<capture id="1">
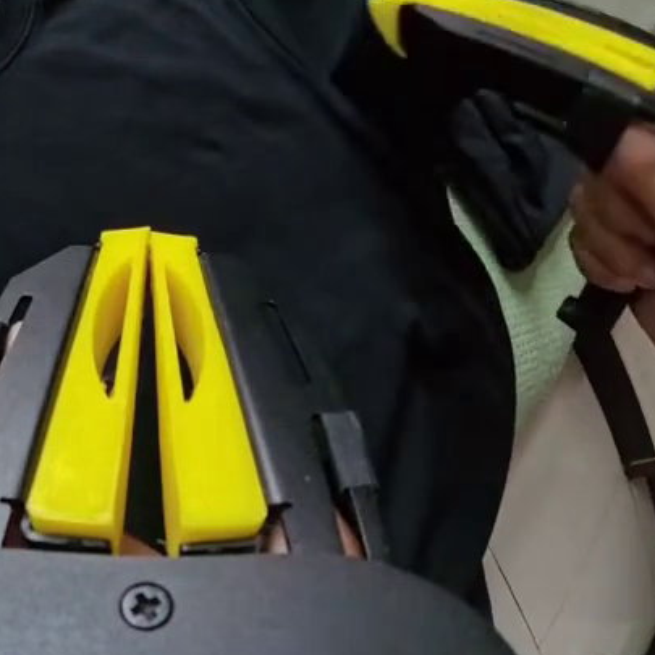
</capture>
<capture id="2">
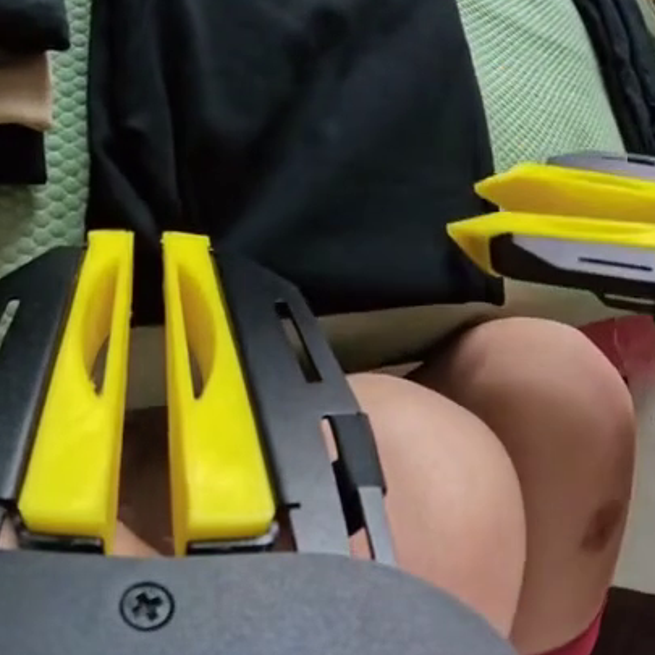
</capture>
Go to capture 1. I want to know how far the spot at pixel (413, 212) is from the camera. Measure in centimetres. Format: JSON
{"result_cm": 31.6}
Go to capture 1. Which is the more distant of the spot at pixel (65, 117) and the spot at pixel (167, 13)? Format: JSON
{"result": "spot at pixel (167, 13)"}
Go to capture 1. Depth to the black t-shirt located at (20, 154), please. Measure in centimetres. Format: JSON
{"result_cm": 18.5}
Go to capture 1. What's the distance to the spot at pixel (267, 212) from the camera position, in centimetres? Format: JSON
{"result_cm": 25.7}
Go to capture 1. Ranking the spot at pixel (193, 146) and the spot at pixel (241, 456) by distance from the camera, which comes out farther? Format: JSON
{"result": "spot at pixel (193, 146)"}
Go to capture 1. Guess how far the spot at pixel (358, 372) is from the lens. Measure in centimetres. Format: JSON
{"result_cm": 26.6}
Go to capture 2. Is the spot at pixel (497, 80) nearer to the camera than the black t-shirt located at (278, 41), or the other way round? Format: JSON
{"result": "black t-shirt located at (278, 41)"}
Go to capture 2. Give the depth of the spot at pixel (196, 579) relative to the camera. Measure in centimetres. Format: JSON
{"result_cm": 5.3}
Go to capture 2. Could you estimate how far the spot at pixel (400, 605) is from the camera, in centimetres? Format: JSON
{"result_cm": 6.0}
